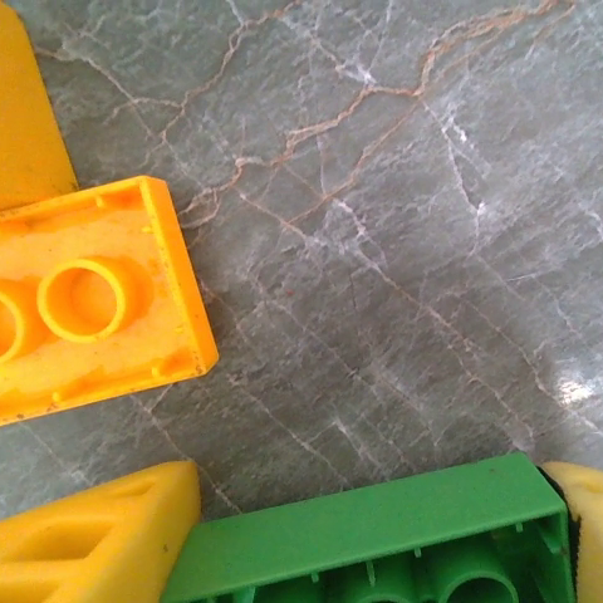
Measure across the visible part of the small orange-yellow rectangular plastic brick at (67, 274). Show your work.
Real size ≈ 3.2 cm
Edge pixels: (49, 200), (99, 400)
Size in pixels = √((99 - 49)² + (400 - 200)²) = 206 px
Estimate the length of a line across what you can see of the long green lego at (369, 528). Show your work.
Real size ≈ 6.1 cm
Edge pixels: (195, 528), (567, 528)
Size in pixels = 567 - 195 = 372 px
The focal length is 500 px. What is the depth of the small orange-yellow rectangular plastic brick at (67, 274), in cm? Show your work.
Distance from the camera = focal length × real size / size in pixels = 500 × 3.2 / 206 = 7.8 cm
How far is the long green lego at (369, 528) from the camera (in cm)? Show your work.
Distance from the camera = focal length × real size / size in pixels = 500 × 6.1 / 372 = 8.2 cm
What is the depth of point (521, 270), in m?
0.09
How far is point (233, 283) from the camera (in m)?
0.09
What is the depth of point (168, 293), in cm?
8.0
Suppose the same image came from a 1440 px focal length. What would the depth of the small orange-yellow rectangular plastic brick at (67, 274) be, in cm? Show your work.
Distance from the camera = focal length × real size / size in pixels = 1440 × 3.2 / 206 = 22.4 cm
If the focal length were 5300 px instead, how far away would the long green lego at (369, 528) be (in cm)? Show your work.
Distance from the camera = focal length × real size / size in pixels = 5300 × 6.1 / 372 = 86.9 cm
